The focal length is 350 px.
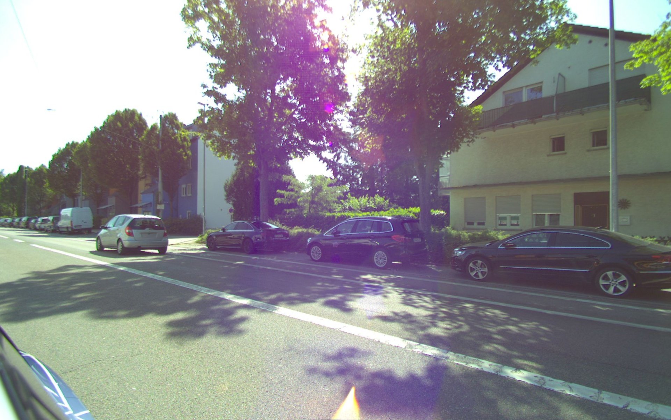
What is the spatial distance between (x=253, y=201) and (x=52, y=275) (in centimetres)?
1663

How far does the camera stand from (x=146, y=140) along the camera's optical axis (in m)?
32.7

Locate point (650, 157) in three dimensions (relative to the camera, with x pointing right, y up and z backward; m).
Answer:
(12.90, 1.99, -14.03)

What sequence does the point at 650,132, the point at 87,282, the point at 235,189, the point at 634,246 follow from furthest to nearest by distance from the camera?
the point at 235,189 → the point at 650,132 → the point at 87,282 → the point at 634,246

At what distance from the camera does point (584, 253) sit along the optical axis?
7430mm

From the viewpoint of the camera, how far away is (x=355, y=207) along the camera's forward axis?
80.6 ft

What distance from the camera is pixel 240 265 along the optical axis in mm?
11204

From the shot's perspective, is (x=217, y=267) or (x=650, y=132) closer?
(x=217, y=267)

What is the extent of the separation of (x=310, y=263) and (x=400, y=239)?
371 cm

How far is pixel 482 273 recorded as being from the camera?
8800 mm

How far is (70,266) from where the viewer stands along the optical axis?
1052 cm

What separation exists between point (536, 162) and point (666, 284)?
1179 centimetres

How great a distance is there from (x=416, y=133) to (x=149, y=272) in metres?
9.40

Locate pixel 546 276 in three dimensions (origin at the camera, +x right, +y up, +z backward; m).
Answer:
(4.87, -1.49, -7.86)

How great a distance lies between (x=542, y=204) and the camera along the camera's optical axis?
55.9 feet

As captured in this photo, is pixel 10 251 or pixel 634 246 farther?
pixel 10 251

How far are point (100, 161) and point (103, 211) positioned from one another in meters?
19.0

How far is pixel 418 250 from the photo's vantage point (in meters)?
10.8

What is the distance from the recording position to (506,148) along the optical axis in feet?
60.1

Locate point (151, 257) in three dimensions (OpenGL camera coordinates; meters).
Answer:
(-6.78, -1.79, -13.24)

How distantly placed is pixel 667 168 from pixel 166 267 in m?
18.7

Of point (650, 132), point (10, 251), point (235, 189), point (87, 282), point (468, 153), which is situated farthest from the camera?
point (235, 189)

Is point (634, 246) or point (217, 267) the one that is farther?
point (217, 267)
